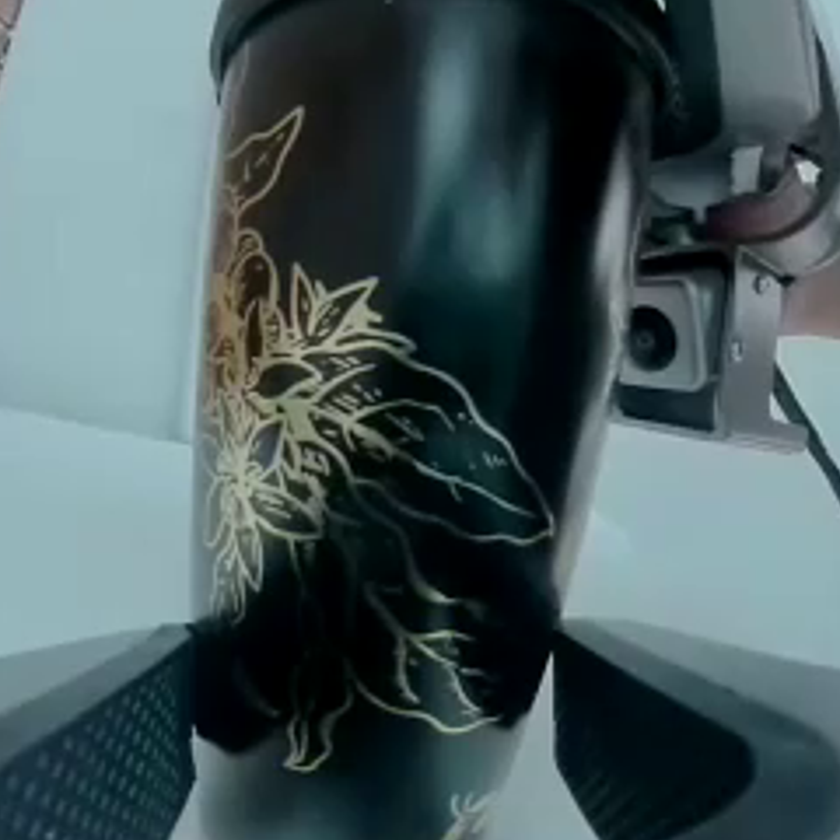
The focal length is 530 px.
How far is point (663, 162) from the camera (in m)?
0.112
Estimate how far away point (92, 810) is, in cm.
6.9
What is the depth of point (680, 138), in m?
0.100
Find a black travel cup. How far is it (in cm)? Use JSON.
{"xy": [439, 57], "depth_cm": 7.6}
